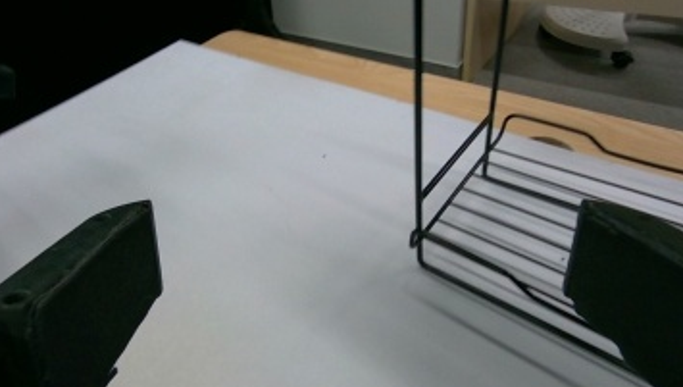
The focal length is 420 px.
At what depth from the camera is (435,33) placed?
1.491 metres

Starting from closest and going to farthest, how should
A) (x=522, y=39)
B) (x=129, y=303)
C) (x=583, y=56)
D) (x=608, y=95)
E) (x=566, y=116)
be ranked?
(x=129, y=303)
(x=566, y=116)
(x=608, y=95)
(x=583, y=56)
(x=522, y=39)

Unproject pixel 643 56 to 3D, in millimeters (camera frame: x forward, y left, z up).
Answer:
(1581, -1117, 507)

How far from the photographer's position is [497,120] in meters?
0.441

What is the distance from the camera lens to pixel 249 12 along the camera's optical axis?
1.534m

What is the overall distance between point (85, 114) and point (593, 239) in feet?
1.931

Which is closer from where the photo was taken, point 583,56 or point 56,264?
point 56,264

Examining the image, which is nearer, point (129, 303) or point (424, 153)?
point (129, 303)

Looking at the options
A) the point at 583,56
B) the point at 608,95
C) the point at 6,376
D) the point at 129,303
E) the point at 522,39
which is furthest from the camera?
the point at 522,39

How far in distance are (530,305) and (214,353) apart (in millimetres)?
203

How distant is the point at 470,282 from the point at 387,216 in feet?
0.269

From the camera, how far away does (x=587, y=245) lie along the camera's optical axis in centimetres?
8.6

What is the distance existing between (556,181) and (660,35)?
5.960ft

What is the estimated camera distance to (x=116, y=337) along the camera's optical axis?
72mm

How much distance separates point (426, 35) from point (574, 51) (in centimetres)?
63.4

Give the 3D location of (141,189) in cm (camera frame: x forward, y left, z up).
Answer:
(39.6, 19.4, 0.4)

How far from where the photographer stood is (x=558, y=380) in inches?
9.25

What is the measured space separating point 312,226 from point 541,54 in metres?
1.687

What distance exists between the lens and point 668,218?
303 mm

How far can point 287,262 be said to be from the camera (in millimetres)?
313

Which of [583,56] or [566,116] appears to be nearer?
[566,116]

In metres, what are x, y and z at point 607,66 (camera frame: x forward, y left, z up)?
(1.571, -0.979, 0.470)

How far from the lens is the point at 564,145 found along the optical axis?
1.309 ft
